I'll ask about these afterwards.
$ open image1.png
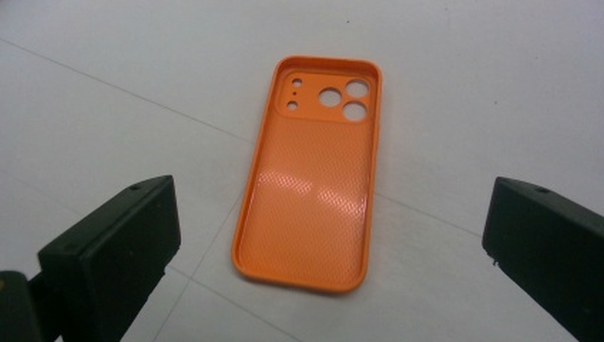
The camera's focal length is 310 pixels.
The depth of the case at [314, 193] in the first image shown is 19.4 cm.
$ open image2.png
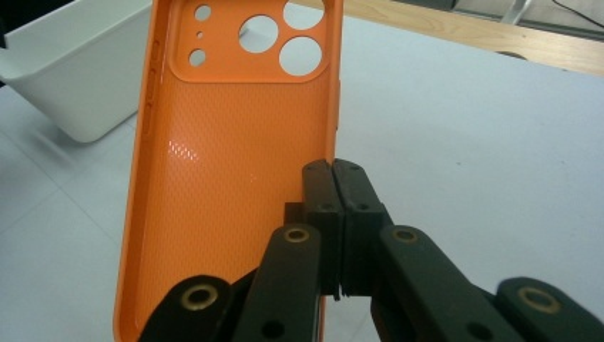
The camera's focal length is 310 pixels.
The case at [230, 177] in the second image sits 14.7 cm from the camera.
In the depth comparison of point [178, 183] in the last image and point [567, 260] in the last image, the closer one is point [178, 183] in the last image.
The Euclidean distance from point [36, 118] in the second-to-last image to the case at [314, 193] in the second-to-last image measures 22.1 cm.
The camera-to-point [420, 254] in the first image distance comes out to 17.5 cm.
